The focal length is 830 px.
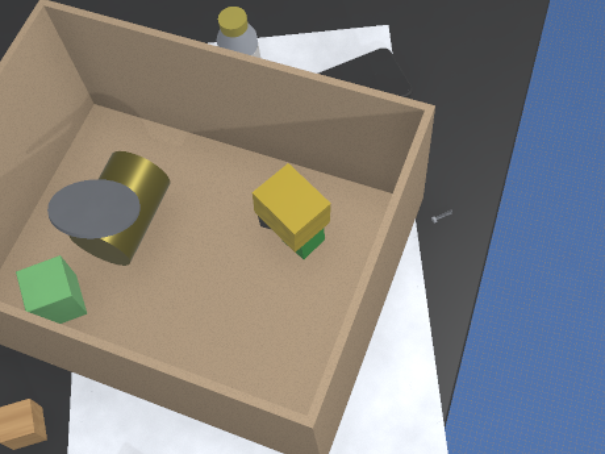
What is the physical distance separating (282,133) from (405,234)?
164 millimetres

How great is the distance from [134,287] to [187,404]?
17.1 centimetres

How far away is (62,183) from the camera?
36.01 inches

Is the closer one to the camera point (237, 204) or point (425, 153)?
point (425, 153)

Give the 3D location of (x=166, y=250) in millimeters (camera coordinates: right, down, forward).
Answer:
(-143, 25, 869)

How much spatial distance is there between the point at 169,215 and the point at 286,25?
27.9cm

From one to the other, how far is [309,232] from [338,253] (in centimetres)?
5.7

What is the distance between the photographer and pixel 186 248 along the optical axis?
86.9 centimetres

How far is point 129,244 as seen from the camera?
2.664ft

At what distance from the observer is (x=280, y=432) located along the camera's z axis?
67.6cm

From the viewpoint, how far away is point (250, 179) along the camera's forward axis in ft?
2.953

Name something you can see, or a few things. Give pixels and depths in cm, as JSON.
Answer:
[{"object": "coaster", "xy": [94, 208], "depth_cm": 78.0}, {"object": "block", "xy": [20, 424], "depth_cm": 76.6}]

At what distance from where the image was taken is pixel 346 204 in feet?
2.883

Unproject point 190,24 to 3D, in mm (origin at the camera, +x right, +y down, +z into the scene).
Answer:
(-136, -244, 1005)

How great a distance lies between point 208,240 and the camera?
0.871 metres

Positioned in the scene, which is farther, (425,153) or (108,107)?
(108,107)

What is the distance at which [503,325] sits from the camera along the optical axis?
1.631m
